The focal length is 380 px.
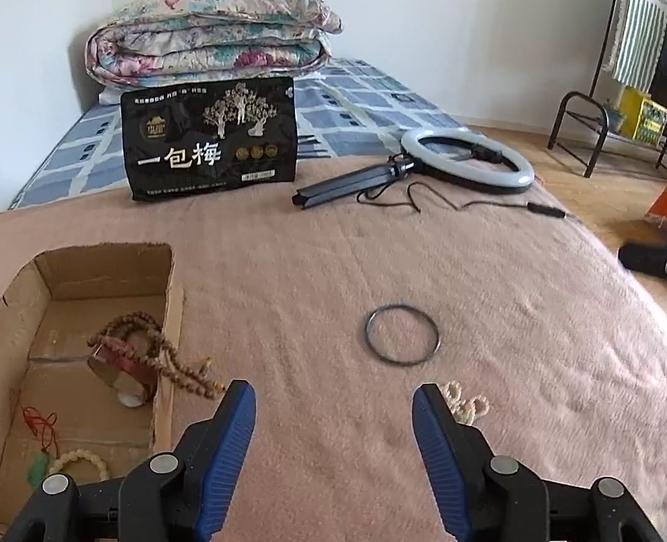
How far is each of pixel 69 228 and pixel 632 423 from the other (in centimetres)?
70.2

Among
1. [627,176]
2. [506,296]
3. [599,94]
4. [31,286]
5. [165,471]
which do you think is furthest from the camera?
[627,176]

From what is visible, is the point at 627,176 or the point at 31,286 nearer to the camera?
the point at 31,286

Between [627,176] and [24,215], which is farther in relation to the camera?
[627,176]

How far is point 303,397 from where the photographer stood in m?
0.285

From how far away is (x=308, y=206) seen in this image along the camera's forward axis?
18.98 inches

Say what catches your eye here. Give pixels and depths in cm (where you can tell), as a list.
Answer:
- pale bead bracelet [80, 464]
- clothes rack [664, 34]
- black snack bag [211, 138]: 46.8 cm
- brown bead necklace [144, 346]
- dark bangle [401, 334]
- open cardboard box [21, 300]: 27.3 cm

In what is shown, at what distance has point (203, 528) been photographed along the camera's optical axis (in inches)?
2.40

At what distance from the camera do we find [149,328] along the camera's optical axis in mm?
301

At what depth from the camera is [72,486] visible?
2.36 inches

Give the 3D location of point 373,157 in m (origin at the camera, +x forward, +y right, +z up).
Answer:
(0.636, 0.069, 0.197)

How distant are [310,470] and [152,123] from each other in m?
0.439

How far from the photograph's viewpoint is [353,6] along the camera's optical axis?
132.9 cm

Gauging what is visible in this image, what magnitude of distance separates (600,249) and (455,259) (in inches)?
11.10

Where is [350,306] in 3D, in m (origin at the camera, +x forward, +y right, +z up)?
(0.363, 0.017, -0.033)

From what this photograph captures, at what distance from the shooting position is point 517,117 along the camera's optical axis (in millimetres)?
1889

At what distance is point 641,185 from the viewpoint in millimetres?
1710

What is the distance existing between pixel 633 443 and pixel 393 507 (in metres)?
0.248
